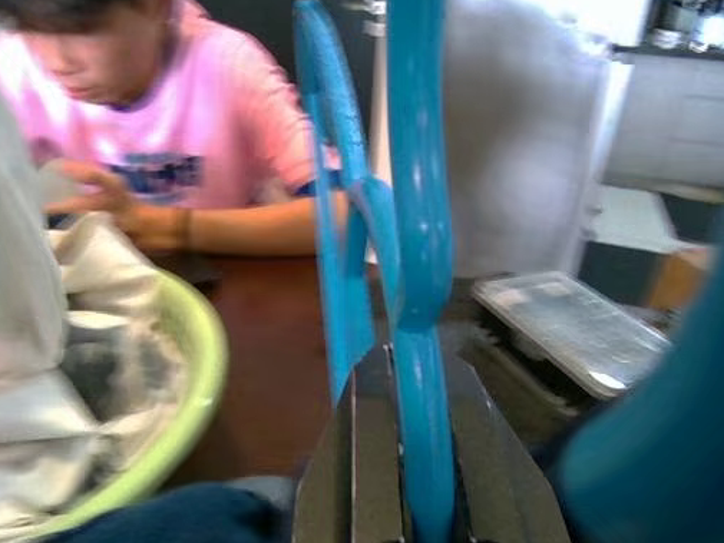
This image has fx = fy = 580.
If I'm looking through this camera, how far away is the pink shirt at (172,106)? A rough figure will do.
0.74 metres
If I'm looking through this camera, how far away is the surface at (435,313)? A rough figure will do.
0.07 metres
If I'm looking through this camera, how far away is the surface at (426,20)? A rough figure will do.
0.07 metres
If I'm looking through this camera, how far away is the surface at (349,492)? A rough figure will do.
0.07 metres
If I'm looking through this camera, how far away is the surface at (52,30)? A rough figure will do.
0.57 metres
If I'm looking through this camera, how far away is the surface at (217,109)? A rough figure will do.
0.73 metres
